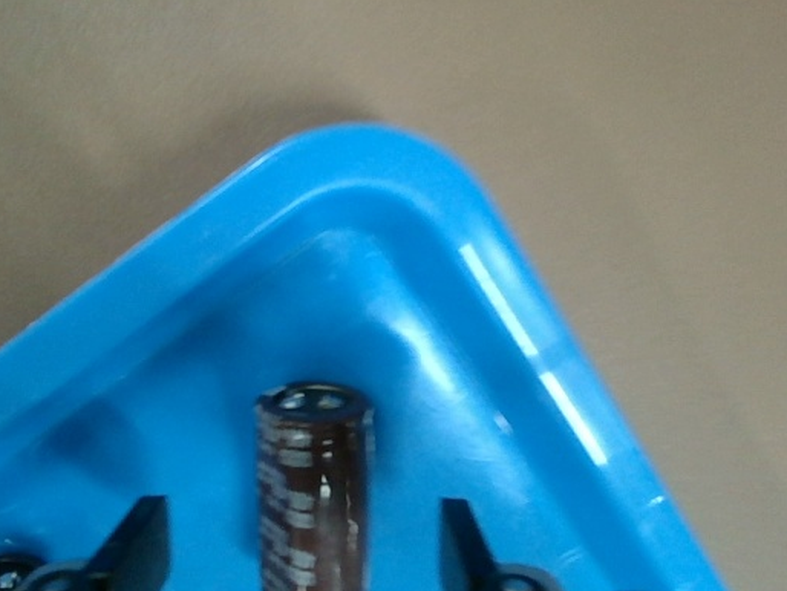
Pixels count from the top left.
which way in the cam pic up or down so the jaws face the brown electrolytic capacitor
up
